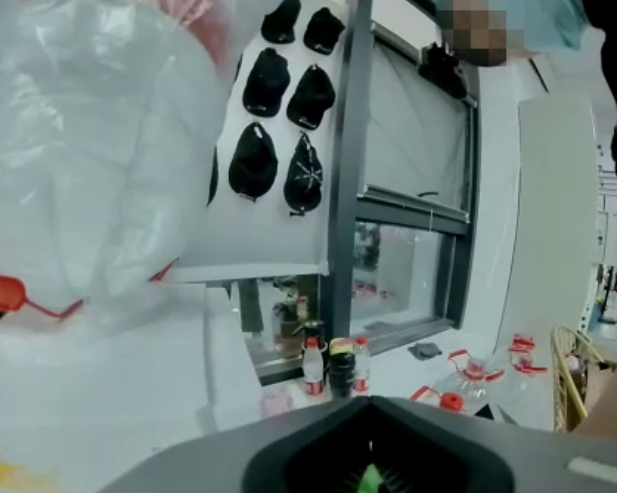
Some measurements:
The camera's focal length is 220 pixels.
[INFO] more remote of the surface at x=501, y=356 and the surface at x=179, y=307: the surface at x=501, y=356
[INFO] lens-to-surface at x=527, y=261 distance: 31.1 inches
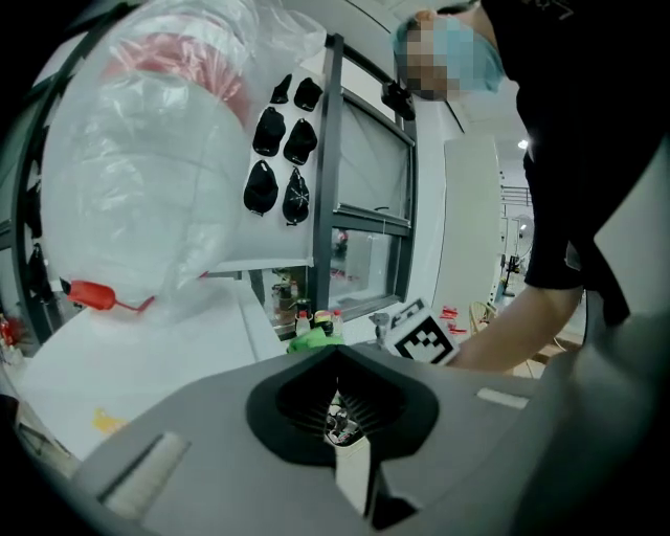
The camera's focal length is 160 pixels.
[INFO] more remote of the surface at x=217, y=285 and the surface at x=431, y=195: the surface at x=431, y=195
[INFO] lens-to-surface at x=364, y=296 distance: 49.2 inches
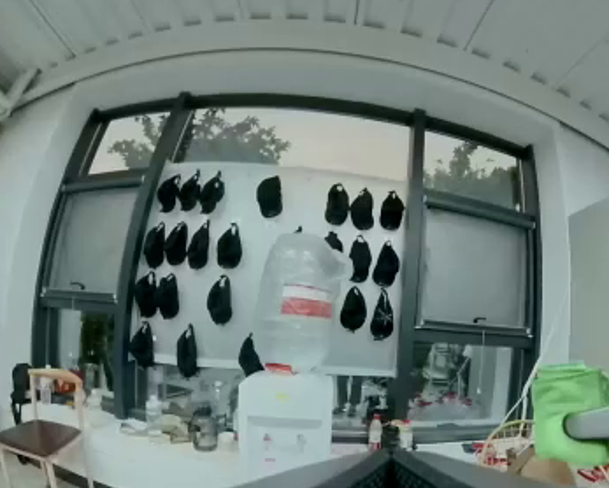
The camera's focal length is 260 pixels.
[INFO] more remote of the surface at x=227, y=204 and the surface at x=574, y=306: the surface at x=227, y=204
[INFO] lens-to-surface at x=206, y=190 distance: 68.6 inches
